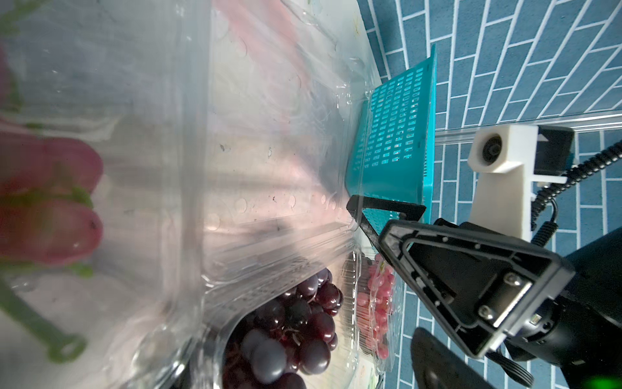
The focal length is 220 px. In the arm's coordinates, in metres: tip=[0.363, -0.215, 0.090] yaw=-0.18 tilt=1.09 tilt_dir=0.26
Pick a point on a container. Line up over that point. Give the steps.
Container: at (104, 66)
Spot straight below the gripper: (196, 290)
Offset right in the image ≈ -0.037 m
Offset up in the image ≈ 0.107 m
Image right, in the arm's axes = (cos(yaw), sin(yaw)) = (cos(-0.18), sin(-0.18)) = (0.984, -0.179)
Image up, in the arm's axes = (-sin(yaw), cos(yaw)) = (0.179, 0.984)
Move = offset right × image right + offset up × image up = -0.037 × (0.984, -0.179) + 0.107 × (0.179, 0.984) = (-0.017, 0.112) m
Target = tip + move = (0.363, -0.215) + (-0.017, 0.112) = (0.346, -0.103) m
Length of the move = √((-0.017)² + 0.112²) = 0.113 m
Lined up before the move (within 0.02 m)? 0.113 ≥ 0.02, so no
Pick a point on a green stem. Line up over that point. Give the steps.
Green stem: at (65, 346)
Spot straight below the gripper: (196, 290)
Offset right in the image ≈ -0.056 m
Offset up in the image ≈ 0.000 m
Image right, in the arm's axes = (cos(yaw), sin(yaw)) = (cos(-0.18), sin(-0.18)) = (0.984, -0.179)
Image up, in the arm's axes = (-sin(yaw), cos(yaw)) = (0.179, 0.984)
Move = offset right × image right + offset up × image up = -0.056 × (0.984, -0.179) + 0.000 × (0.179, 0.984) = (-0.055, 0.010) m
Target = tip + move = (0.363, -0.215) + (-0.055, 0.010) = (0.308, -0.205) m
Length of the move = √((-0.055)² + 0.010²) = 0.056 m
Lined up before the move (within 0.02 m)? 0.056 ≥ 0.02, so no
